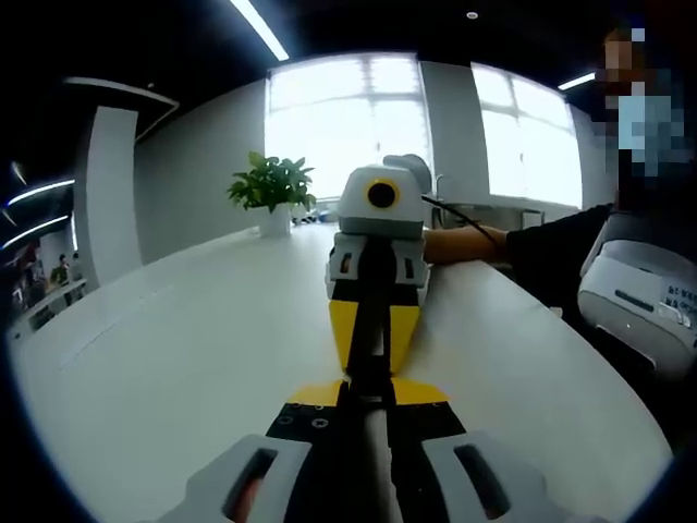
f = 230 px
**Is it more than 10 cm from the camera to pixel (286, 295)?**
Yes.

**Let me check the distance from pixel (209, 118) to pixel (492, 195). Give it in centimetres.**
Approx. 357.4 cm.

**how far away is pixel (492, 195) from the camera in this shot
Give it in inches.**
Approx. 84.1 in.

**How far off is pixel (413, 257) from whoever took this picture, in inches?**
Approx. 7.9 in.

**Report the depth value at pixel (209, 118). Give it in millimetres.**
Approx. 1988 mm.

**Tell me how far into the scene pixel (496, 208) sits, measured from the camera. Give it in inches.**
Approx. 81.6 in.

